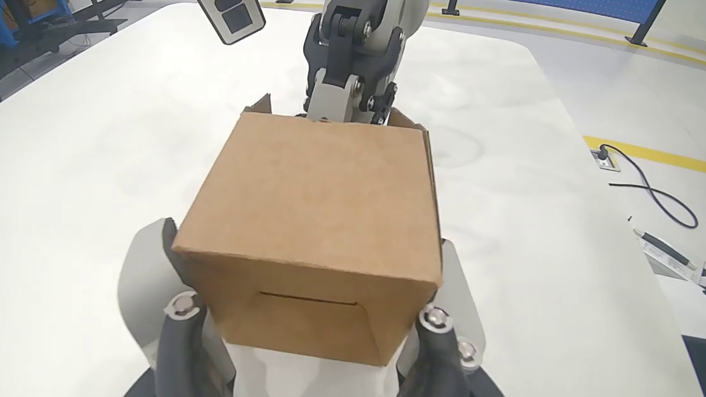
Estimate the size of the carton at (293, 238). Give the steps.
True span ~ 8.3 cm
Edge pixels: (178, 233), (440, 245)
Apparent span = sqrt((440 - 178)**2 + (245 - 233)**2) = 262 px
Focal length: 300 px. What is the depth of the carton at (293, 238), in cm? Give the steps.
Distance from the camera = focal length * true span / apparent span = 300 * 8.3 / 262 = 9.5 cm
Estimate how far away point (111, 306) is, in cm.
16.2
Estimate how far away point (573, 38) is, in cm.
210.8
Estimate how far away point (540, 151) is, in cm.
26.4
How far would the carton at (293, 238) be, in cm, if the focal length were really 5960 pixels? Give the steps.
Distance from the camera = focal length * true span / apparent span = 5960 * 8.3 / 262 = 188.8 cm
